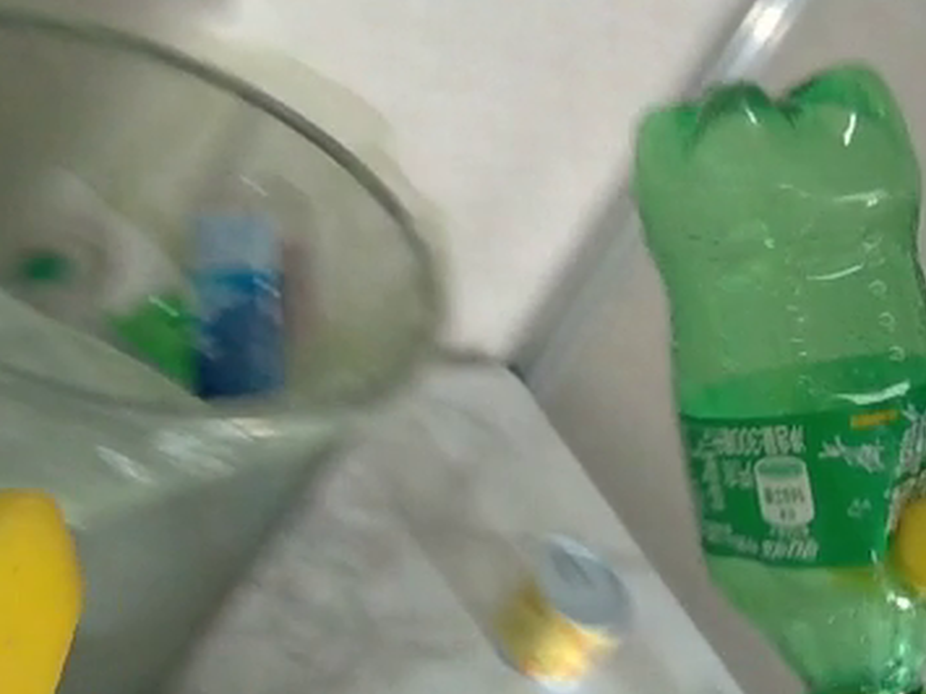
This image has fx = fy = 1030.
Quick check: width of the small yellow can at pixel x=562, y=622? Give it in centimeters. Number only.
7.2
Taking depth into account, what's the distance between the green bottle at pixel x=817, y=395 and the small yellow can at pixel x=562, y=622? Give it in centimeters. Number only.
50.8
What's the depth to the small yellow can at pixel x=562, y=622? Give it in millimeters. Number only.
661
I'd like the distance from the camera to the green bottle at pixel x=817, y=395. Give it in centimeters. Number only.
20.7
